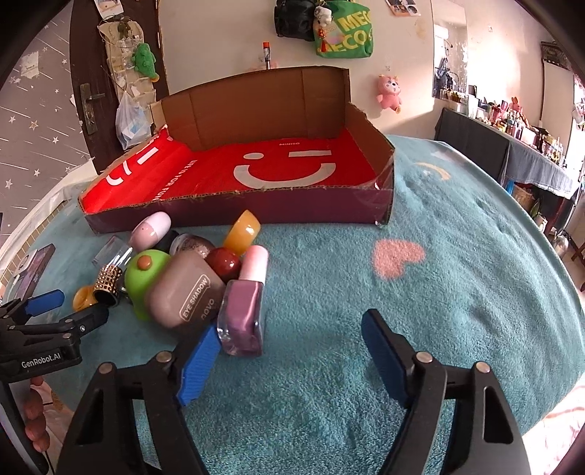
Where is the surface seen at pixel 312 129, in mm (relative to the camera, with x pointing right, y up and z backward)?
(35, 223, -358)

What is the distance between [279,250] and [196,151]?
353 millimetres

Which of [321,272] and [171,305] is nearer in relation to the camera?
[171,305]

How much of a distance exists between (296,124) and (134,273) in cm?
36.1

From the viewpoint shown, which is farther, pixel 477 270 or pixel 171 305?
pixel 477 270

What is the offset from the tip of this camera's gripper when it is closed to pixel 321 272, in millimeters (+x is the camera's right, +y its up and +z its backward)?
(19, 23, -30)

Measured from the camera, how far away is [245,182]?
261 mm

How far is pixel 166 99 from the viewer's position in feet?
1.021

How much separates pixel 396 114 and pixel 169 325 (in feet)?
5.203

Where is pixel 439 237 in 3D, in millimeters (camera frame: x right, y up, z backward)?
(134, 15, -174)

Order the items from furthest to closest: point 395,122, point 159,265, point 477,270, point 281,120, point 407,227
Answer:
1. point 395,122
2. point 281,120
3. point 407,227
4. point 477,270
5. point 159,265

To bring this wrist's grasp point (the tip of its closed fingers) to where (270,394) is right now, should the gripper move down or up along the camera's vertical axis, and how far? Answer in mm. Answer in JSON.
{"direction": "down", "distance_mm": 37}

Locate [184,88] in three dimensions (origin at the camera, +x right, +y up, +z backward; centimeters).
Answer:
(-71.8, 109.1, -104.9)

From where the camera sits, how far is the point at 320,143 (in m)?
0.353

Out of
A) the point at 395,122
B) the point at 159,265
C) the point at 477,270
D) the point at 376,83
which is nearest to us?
the point at 159,265

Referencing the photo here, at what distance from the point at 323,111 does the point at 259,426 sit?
42.0 centimetres

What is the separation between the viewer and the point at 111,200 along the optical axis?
236 mm

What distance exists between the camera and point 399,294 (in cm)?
13.9

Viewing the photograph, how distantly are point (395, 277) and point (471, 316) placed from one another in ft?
0.221

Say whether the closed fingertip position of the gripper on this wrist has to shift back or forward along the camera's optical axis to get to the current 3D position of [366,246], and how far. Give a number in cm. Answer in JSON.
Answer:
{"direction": "forward", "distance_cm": 4.4}

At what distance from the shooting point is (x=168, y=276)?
106 mm

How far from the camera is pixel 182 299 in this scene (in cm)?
10.6

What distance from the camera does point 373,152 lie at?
19.4 centimetres

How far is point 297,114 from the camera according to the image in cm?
34.2

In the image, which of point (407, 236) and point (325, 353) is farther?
point (407, 236)

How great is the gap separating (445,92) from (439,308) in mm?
1680

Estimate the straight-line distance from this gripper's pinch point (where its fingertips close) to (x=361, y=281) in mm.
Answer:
54
